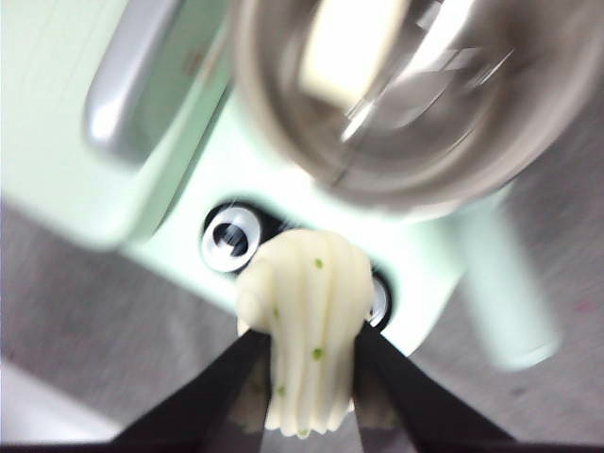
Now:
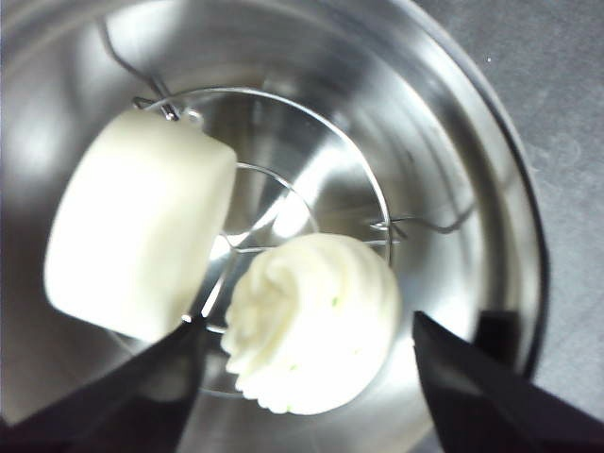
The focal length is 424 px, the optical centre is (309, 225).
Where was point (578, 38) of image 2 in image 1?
out of view
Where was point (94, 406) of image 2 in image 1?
on the gripper
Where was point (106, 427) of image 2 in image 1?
on the gripper
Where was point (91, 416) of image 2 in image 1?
on the gripper
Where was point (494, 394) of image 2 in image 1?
on the gripper
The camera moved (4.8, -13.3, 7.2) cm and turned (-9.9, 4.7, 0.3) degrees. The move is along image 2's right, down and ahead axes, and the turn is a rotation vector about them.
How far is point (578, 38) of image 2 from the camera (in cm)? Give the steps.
Match in image 1: out of view, so can't triangulate
Depth ≈ 21.3 cm
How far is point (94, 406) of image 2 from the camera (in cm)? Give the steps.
Match in image 1: it moves with the camera, so can't triangulate
Depth ≈ 7.6 cm
